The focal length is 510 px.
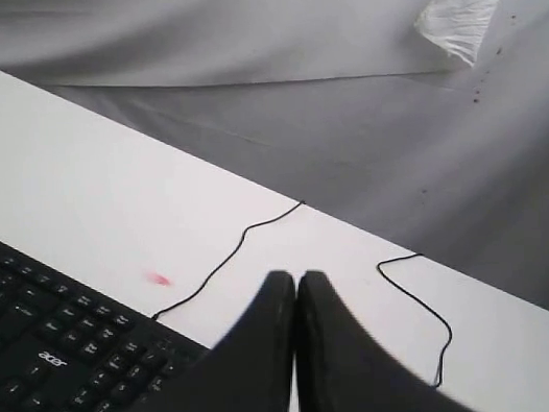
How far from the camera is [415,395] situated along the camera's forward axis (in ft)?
0.218

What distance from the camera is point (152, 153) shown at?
2.517 ft

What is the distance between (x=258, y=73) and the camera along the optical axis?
1.209 metres

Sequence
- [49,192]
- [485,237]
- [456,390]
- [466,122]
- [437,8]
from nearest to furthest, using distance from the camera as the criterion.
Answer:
[456,390], [49,192], [437,8], [466,122], [485,237]

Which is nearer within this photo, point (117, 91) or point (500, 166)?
point (500, 166)

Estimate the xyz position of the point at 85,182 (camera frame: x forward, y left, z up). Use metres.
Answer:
(0.653, 0.237, 0.030)

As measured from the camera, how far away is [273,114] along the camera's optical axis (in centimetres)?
124.1

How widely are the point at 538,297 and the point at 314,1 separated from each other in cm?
89.0

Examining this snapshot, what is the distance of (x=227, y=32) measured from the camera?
1182 millimetres

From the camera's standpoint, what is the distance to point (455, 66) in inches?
43.30

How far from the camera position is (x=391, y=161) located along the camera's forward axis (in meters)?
1.217

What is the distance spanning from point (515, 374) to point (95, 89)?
3.762 feet

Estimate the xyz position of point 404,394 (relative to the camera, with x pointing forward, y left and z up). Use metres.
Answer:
(0.067, -0.017, -0.024)

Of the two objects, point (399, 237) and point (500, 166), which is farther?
point (399, 237)

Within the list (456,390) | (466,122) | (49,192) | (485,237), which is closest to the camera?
(456,390)

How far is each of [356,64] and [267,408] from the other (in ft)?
3.788

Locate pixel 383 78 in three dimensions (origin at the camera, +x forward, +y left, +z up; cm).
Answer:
(114.7, -24.6, 28.7)

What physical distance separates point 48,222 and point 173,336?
0.715 feet

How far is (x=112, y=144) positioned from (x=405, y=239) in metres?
0.795

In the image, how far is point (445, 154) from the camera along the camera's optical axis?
1.182 m

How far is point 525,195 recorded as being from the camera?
3.857 ft

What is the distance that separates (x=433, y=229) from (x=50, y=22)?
1.049 m

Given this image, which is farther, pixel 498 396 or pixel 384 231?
pixel 384 231
